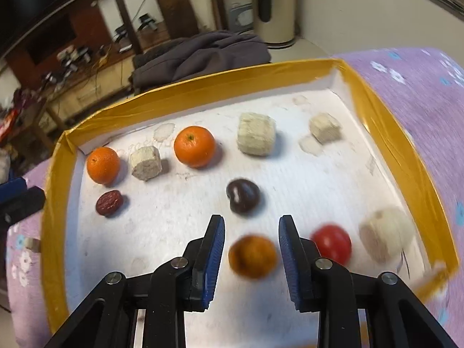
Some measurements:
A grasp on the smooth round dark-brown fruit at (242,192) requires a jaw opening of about 0.02 meters.
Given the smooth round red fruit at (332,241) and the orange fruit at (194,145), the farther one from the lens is the orange fruit.
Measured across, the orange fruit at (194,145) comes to 0.03 meters.
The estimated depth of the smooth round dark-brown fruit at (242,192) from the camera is 0.16 meters.
